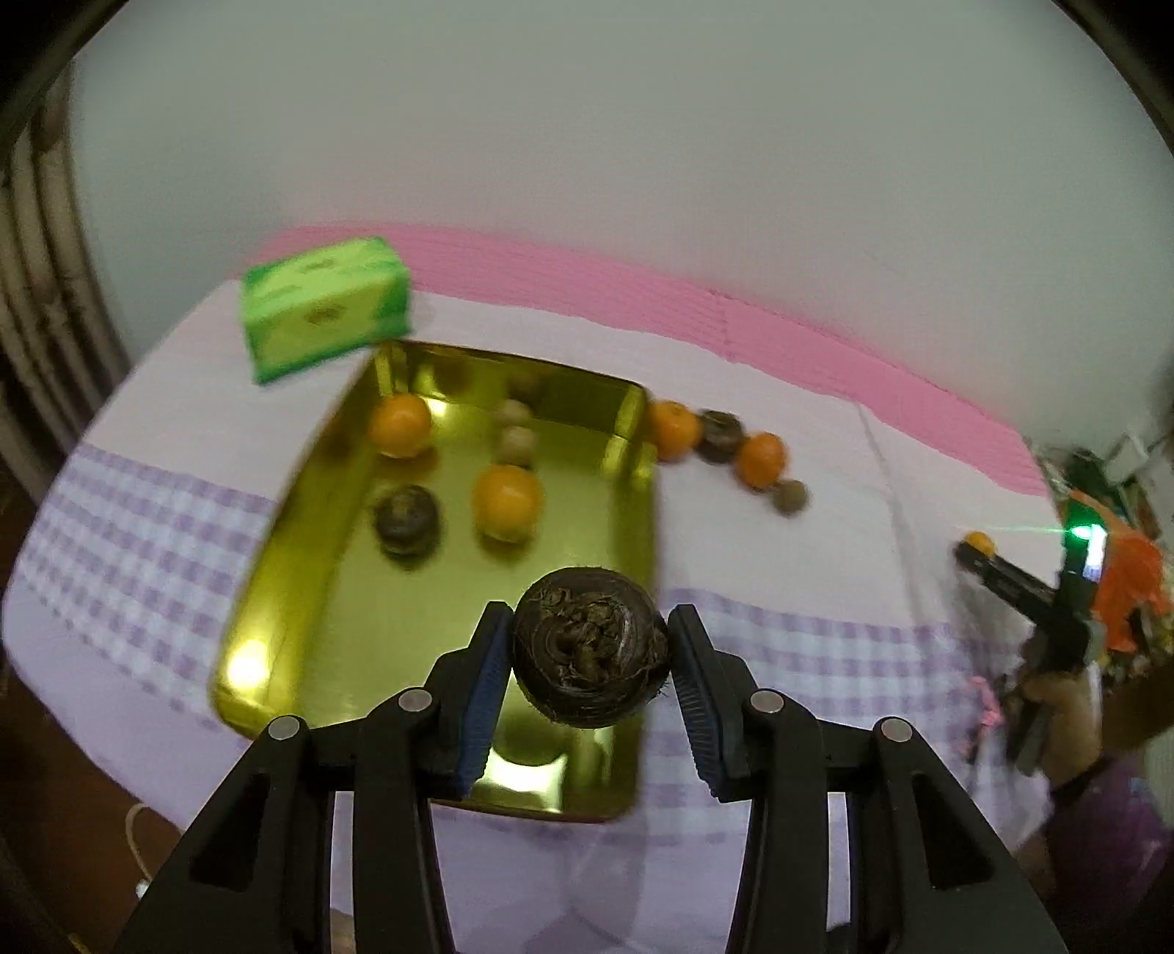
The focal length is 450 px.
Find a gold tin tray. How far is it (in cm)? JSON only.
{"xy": [336, 627], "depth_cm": 19.2}
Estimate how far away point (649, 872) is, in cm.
15.2
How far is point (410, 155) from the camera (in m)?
0.374
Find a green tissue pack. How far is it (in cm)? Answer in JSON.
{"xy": [312, 306], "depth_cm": 25.3}
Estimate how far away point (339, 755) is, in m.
0.064
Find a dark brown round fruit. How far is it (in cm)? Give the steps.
Pixel: (588, 634)
Edge pixels: (513, 647), (668, 647)
Apparent size = 668 − 513 = 155 px
True size ≈ 3.7 cm
Depth = focal length × true size ÷ apparent size = 450 × 3.7 ÷ 155 = 10.7 cm
